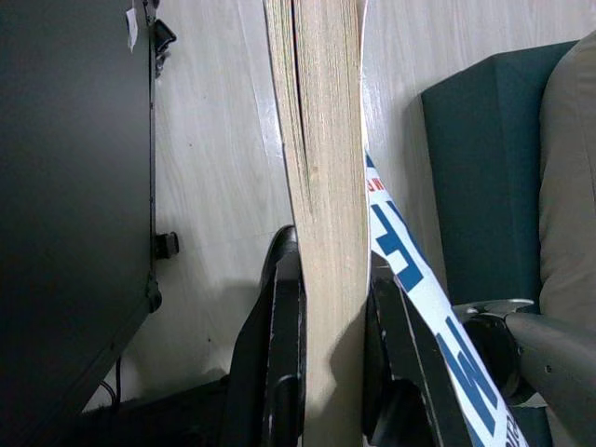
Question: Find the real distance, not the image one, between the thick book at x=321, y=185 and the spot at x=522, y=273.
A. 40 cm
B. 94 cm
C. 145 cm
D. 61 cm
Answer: D

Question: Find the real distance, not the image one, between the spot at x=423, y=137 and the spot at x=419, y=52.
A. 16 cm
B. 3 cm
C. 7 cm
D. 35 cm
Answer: A

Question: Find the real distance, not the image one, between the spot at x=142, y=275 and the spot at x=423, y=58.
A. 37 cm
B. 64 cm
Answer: B

